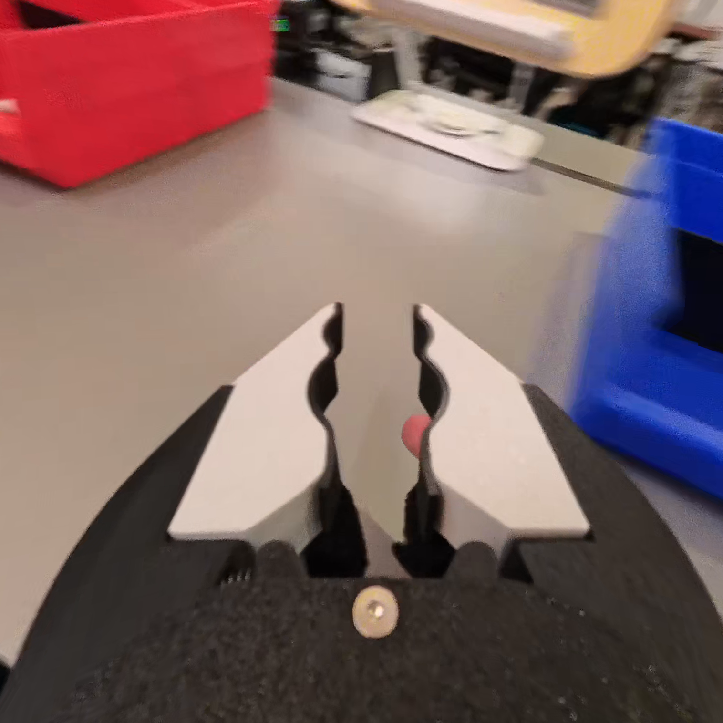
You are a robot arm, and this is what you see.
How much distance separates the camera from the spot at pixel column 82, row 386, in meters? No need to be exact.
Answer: Depth: 0.21 meters.
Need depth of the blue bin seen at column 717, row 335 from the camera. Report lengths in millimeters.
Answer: I'd estimate 266 millimeters.
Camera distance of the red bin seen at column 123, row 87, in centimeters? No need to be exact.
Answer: The red bin seen at column 123, row 87 sits about 31 centimeters away.
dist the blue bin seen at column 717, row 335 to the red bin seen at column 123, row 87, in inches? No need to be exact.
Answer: Best guess: 19 inches.
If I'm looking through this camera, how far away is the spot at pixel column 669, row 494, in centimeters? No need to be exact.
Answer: I'd estimate 20 centimeters.
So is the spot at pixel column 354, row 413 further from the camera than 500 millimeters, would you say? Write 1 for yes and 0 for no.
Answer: 0
